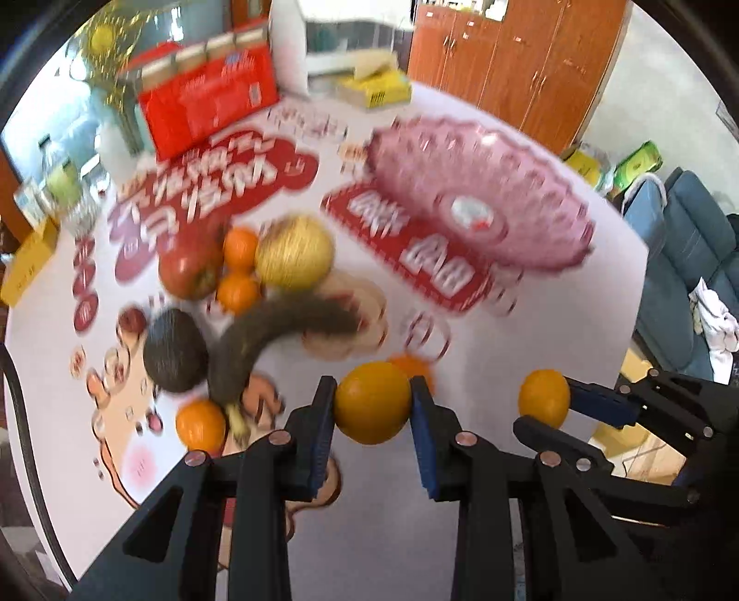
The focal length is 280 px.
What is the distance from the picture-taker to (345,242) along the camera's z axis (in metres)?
0.284

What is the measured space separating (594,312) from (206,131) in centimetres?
67.0

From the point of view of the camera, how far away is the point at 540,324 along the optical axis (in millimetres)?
255

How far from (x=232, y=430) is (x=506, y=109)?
208.6cm

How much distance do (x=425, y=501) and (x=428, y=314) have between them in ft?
0.523

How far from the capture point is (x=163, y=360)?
0.165 meters

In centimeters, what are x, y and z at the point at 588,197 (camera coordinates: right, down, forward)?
(43.2, -22.8, 39.5)

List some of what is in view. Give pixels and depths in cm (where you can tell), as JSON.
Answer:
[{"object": "red box", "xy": [208, 102], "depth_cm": 33.6}, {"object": "yellow box", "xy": [377, 88], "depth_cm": 41.8}, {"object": "empty pink glass dish", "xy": [531, 231]}, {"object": "table", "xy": [531, 324], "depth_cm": 25.5}, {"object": "dark banana", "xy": [268, 338], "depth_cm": 21.1}, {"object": "avocado", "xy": [174, 352], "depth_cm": 17.1}]

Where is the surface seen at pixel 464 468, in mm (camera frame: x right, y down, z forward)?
(28, 45, 71)

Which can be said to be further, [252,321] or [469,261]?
[469,261]

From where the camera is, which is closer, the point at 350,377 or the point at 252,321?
the point at 350,377

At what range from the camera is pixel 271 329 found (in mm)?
209

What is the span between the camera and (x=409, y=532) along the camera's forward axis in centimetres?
16.5

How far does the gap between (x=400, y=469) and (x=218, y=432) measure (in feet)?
0.447

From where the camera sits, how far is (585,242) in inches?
8.97

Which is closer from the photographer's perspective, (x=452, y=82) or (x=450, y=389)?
(x=450, y=389)

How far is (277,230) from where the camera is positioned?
0.217 m

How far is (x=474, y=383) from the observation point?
0.224 m
